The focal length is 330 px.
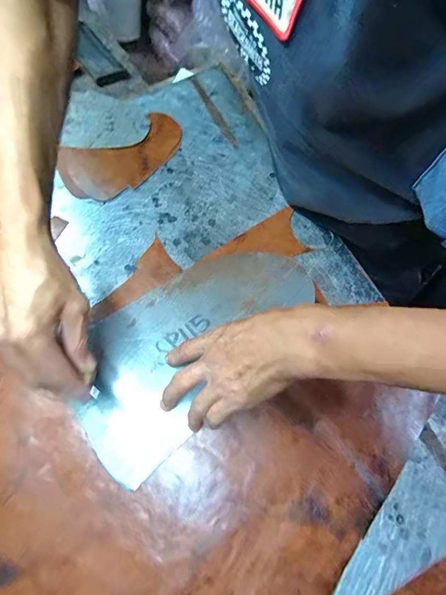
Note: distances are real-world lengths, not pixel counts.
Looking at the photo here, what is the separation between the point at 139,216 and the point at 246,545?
375 mm

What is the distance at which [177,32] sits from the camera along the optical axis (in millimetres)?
1613

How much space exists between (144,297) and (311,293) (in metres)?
0.196

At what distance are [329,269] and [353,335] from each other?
203 millimetres

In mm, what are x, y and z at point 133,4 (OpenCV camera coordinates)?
(-435, -1429, 1634)

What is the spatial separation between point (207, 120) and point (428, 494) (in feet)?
1.707

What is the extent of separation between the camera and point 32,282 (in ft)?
0.841

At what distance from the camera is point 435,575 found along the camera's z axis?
308 millimetres

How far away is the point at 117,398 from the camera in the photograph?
350mm

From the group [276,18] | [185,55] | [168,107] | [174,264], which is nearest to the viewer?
[276,18]

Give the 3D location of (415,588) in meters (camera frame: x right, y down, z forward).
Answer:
(0.174, 0.262, 0.302)

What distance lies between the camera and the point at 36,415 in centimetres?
33.6

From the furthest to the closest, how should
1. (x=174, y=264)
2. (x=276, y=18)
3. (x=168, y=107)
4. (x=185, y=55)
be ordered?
(x=185, y=55) → (x=168, y=107) → (x=174, y=264) → (x=276, y=18)

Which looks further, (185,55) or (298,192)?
(185,55)

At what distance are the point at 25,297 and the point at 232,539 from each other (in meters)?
0.281

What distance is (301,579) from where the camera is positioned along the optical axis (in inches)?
11.79

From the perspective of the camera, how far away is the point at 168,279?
1.308 feet

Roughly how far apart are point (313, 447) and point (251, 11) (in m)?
0.360

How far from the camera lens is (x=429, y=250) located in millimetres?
520

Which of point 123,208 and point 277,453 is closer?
point 277,453

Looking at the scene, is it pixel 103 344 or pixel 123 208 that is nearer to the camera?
pixel 103 344

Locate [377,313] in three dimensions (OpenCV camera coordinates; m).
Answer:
(0.105, 0.011, 0.226)

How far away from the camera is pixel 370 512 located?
0.324 m
